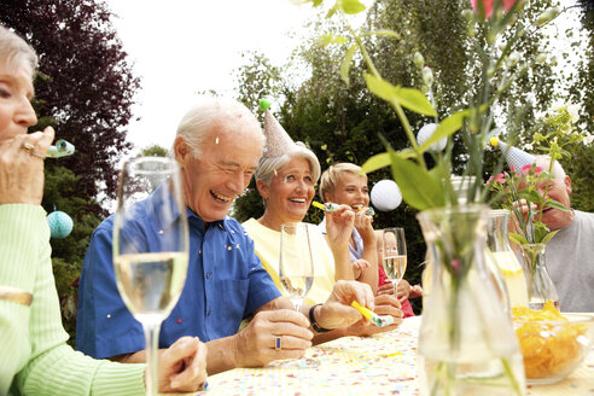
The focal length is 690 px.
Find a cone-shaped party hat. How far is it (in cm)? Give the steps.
Location: (274, 134)
Edges: (262, 99), (281, 155)
Span in the image = √((281 − 262)² + (155 − 99)²) = 59 px
Real span ≈ 16.1 cm
Distance = focal length × real span / span in the image = 690 × 16.1 / 59 = 188.3 cm
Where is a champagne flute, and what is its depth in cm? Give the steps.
Location: (296, 272)
Edges: (293, 222), (302, 366)
Span in the image = √((302 − 293)² + (366 − 222)²) = 144 px
Real span ≈ 22.9 cm
Distance = focal length × real span / span in the image = 690 × 22.9 / 144 = 109.7 cm
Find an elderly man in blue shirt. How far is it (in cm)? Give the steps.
Location: (211, 263)
Edges: (209, 372), (216, 99)
Span in the image = √((216 − 209)² + (372 − 99)²) = 273 px
Real span ≈ 53.7 cm
Distance = focal length × real span / span in the image = 690 × 53.7 / 273 = 135.7 cm
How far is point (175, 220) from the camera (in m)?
0.76
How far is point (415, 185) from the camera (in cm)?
73.3
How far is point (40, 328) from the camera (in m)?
1.04
